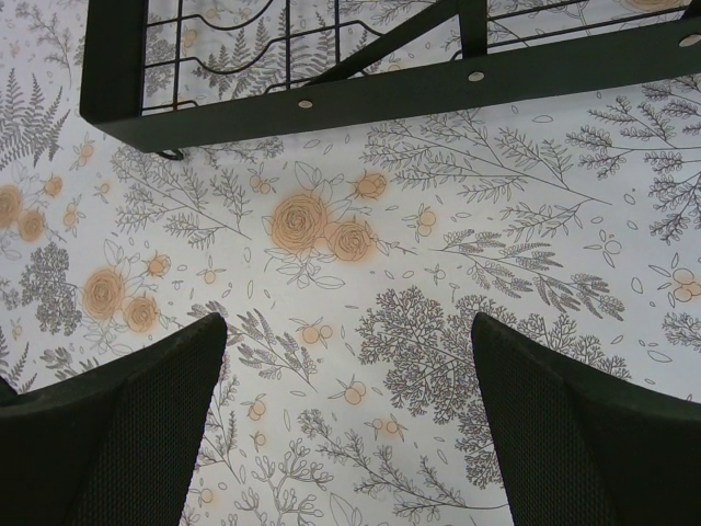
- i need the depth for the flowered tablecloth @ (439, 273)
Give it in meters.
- Depth: 0.265 meters.
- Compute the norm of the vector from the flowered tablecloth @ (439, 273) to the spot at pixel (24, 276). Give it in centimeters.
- 34.8 centimeters or so.
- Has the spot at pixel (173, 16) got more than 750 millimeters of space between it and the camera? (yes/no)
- no
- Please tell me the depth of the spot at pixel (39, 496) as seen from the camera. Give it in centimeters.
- It's roughly 6.3 centimeters from the lens.
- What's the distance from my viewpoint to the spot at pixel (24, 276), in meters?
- The camera is 0.364 meters from the spot at pixel (24, 276).
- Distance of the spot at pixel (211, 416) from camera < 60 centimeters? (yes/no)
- yes
